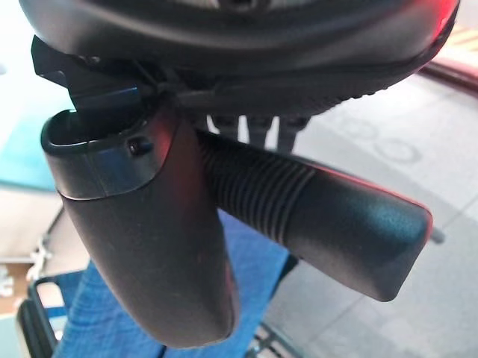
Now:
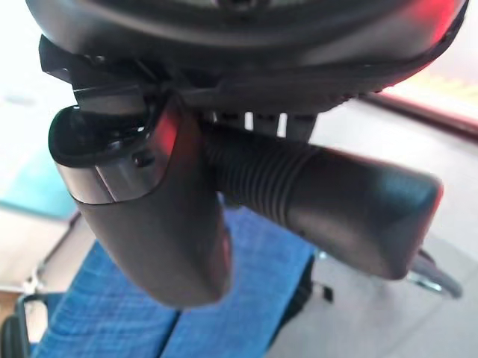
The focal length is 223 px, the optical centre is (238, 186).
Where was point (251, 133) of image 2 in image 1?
[247, 146]
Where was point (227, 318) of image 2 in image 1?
hidden
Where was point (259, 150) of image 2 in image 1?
[259, 172]
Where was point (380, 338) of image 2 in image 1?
hidden
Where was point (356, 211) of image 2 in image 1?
[354, 246]
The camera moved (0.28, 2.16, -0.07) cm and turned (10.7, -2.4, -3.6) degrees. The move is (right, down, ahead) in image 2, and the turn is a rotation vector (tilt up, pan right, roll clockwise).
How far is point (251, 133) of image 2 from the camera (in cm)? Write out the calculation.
Match in image 1: (247, 146)
Lens distortion: small
With the camera's turn undone = (247, 146) rotated by (-10.7, 2.4, 3.6) degrees = (257, 189)
Disparity in y = 189 - 133 = 56 px
Pixels from centre = 189 - 186 = 3 px
Depth = (focal length · move down - pixels from centre · move ahead) / disparity = (223 · 2.16 - 3 · (-0.07)) / 56 = (481.68 - (-0.21)) / 56 = 481.89 / 56 = 8.6 cm
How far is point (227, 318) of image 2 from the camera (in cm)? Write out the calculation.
Match in image 1: hidden, so can't triangulate
Estimated depth ≈ 26.3 cm
